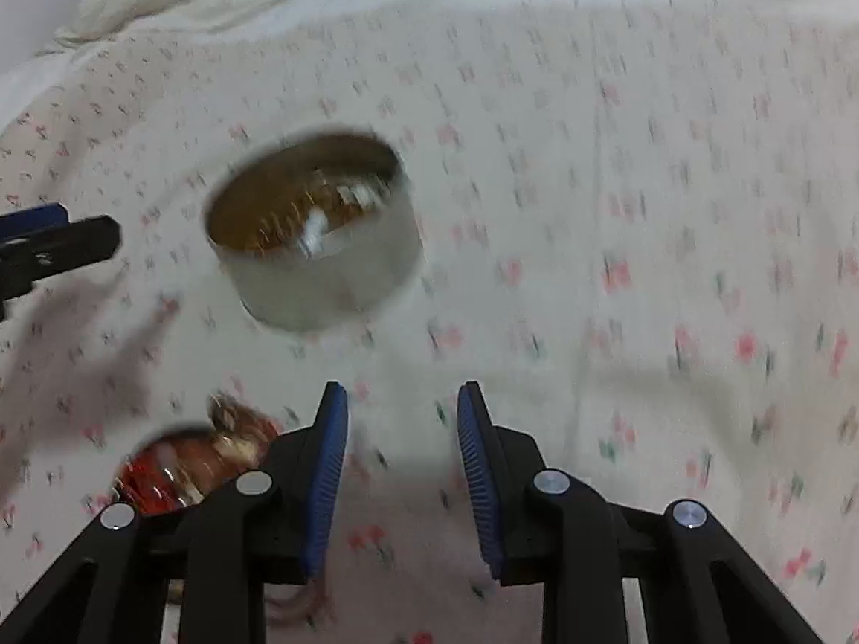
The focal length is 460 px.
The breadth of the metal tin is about 84 millimeters.
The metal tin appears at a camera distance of 242 millimeters.
